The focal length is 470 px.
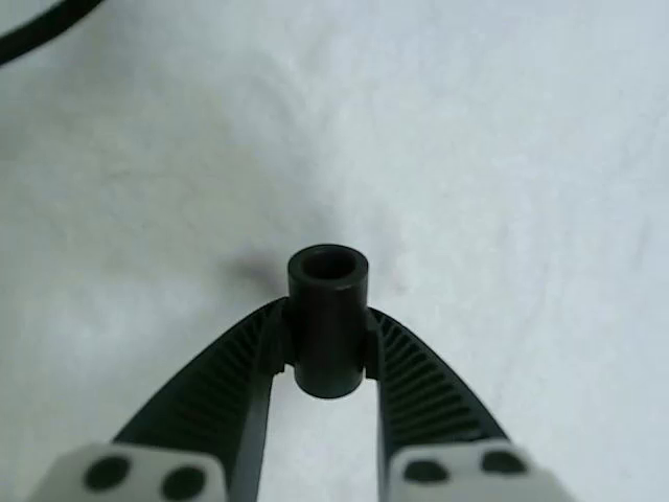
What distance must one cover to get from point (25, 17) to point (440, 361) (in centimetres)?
13.5

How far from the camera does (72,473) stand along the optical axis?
68mm

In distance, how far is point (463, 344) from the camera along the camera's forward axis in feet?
0.48

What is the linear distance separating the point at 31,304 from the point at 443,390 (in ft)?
0.39

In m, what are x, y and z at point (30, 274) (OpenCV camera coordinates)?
(-0.089, 0.007, 0.134)

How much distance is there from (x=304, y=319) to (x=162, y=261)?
49 millimetres

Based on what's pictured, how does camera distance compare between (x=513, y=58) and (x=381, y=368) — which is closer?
(x=381, y=368)

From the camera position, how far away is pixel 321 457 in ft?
0.50

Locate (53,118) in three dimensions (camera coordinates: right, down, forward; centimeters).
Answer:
(-7.8, -3.5, 12.6)

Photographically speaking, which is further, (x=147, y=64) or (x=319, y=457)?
(x=319, y=457)

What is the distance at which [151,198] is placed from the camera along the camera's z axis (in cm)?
13.2

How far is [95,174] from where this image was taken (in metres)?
0.13

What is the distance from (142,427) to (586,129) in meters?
0.14

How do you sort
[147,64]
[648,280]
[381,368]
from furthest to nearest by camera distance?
[648,280] > [147,64] > [381,368]

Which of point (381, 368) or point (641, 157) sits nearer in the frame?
point (381, 368)

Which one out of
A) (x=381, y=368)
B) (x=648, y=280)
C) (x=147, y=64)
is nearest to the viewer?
(x=381, y=368)

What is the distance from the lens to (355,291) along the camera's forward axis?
0.366 feet

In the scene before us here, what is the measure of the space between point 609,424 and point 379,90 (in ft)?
0.43

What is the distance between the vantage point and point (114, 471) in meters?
0.07

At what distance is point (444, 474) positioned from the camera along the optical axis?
0.232 ft

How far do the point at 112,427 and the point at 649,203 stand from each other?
0.580ft

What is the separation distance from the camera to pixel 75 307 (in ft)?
0.45

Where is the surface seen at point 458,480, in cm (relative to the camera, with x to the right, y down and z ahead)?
(1.7, 3.4, 6.9)
